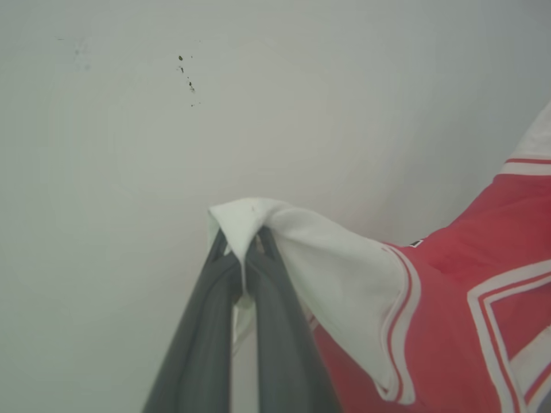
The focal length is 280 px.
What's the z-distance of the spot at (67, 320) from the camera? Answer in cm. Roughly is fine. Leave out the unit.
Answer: 30
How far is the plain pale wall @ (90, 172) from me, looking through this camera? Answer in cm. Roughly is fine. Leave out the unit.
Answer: 26
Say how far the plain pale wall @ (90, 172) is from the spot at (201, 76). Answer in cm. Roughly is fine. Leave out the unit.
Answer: 15
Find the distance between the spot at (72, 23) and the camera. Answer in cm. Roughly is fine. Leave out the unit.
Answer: 22
